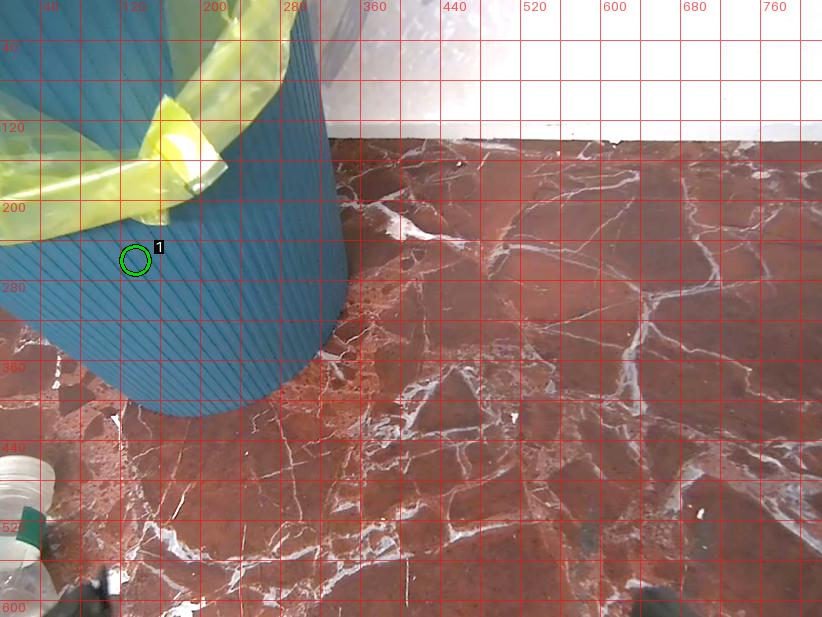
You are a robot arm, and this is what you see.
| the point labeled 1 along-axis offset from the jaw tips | 0.149m |
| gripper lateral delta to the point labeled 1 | left 0.094m |
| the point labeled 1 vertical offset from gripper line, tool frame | up 0.004m |
